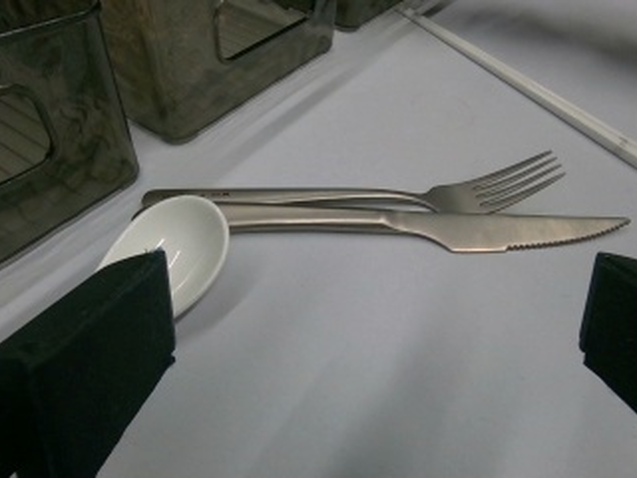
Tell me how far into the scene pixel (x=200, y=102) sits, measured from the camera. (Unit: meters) 0.220
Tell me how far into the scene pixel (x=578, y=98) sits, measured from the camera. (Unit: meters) 0.291
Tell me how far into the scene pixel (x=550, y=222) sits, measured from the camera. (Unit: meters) 0.207
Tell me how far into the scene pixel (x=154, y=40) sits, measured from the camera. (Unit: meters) 0.184
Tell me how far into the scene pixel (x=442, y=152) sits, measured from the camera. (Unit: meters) 0.239
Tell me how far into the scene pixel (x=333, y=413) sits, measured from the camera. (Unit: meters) 0.144
